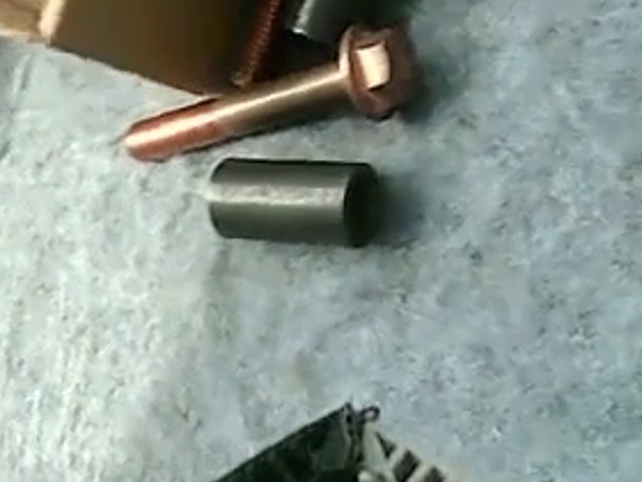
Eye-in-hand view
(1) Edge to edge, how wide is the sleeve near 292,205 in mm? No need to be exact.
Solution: About 17 millimeters.
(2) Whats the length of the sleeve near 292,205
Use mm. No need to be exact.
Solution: I'd put the sleeve near 292,205 at 38 millimeters.
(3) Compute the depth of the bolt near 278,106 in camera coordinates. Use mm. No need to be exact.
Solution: Roughly 224 millimeters.
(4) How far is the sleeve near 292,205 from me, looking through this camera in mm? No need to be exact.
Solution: Somewhere near 214 millimeters.
